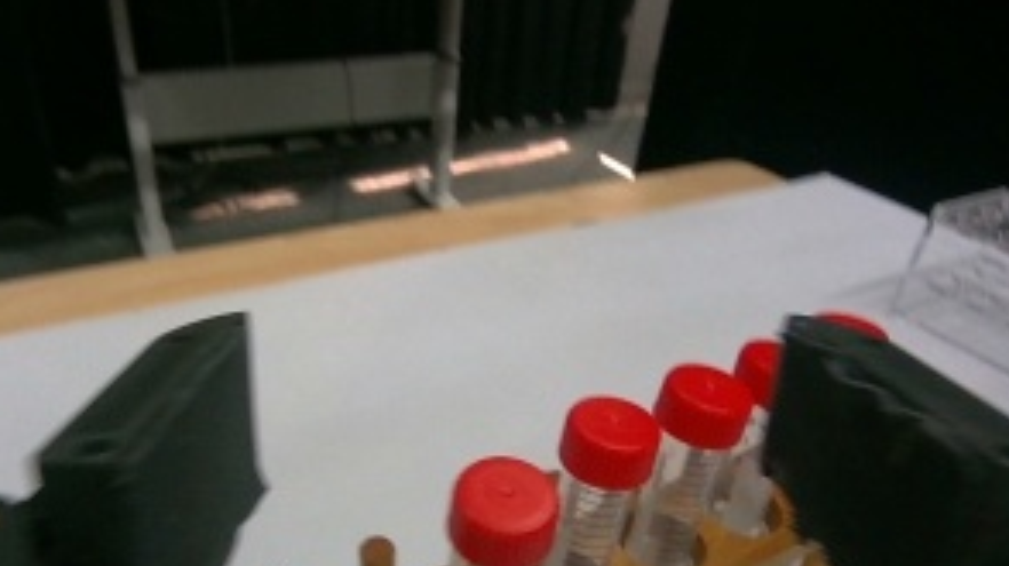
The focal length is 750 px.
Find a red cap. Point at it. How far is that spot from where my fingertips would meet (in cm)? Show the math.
Where the fingertips would meet: pixel (507, 386), depth ≈ 11.4 cm
Red cap: pixel (506, 499), depth ≈ 13.5 cm
Ahead = object depth - fingertip depth = 13.5 - 11.4 = 2.1 cm
Right of the fingertips ≈ 0.2 cm
Down from the fingertips ≈ 2.2 cm
Straight-line distance = √(ahead² + right² + down²) = √(2.1² + 0.2² + 2.2²) = 3.0 cm
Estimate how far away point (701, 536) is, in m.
0.197
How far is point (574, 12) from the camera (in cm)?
247.9
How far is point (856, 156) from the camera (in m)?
1.273
